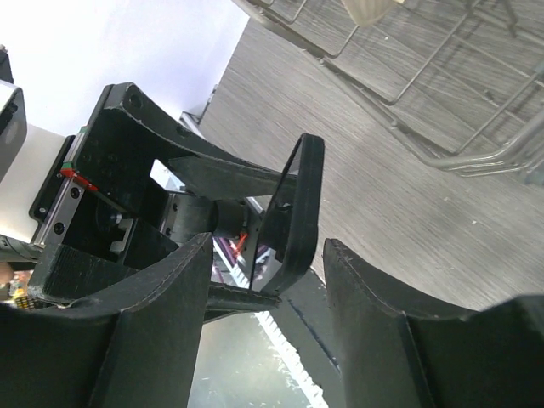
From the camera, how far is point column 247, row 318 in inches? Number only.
20.6
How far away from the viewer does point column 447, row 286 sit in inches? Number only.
13.0
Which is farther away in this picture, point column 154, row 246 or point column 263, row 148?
point column 263, row 148
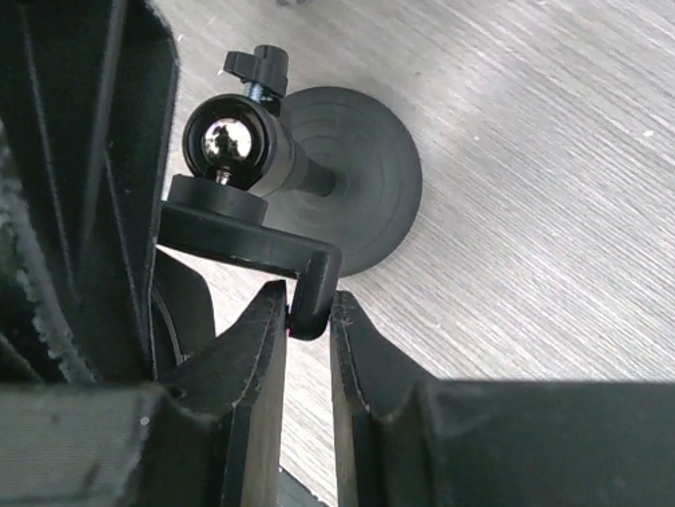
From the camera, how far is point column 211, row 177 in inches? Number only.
5.5
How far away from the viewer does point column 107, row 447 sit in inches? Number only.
1.3
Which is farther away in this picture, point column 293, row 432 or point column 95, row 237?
point column 293, row 432
